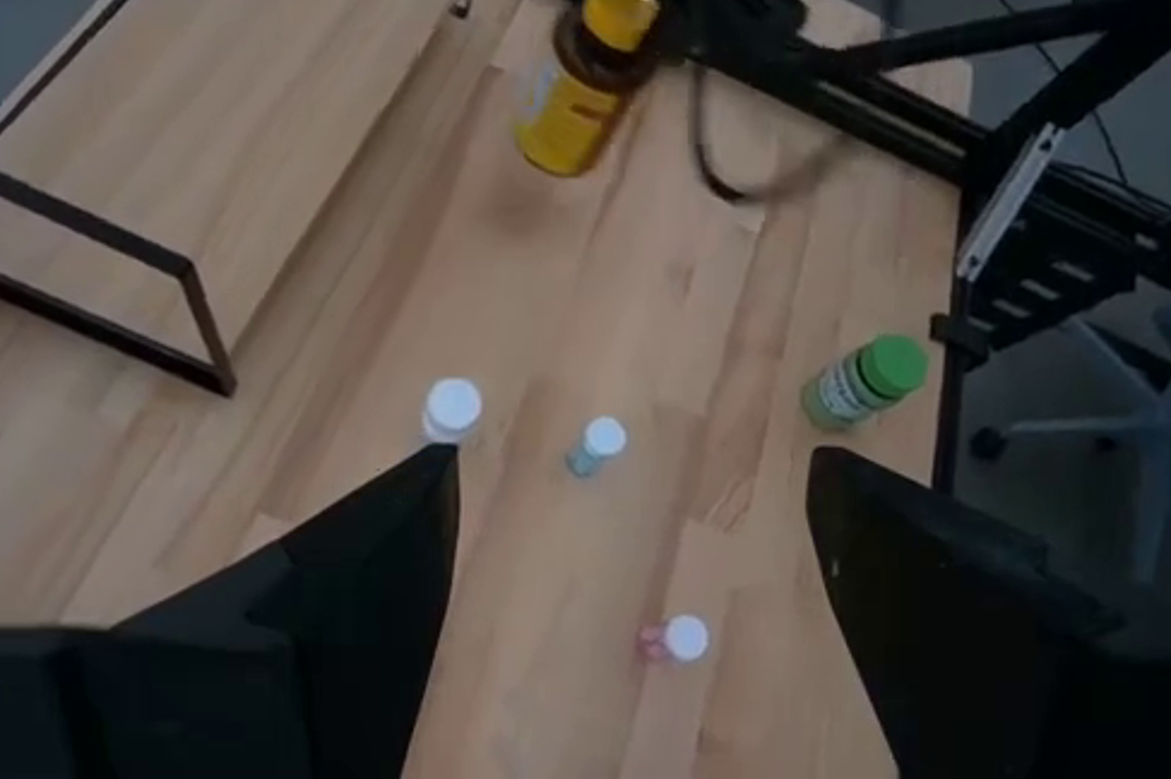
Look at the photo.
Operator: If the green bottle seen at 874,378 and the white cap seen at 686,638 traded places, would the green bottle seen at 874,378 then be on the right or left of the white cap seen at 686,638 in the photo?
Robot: left
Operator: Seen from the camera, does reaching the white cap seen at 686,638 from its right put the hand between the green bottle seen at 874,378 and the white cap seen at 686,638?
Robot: yes
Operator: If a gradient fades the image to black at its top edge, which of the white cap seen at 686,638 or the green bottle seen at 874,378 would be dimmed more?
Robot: the green bottle
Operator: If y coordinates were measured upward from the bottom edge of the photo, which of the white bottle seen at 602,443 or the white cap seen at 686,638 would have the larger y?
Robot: the white bottle
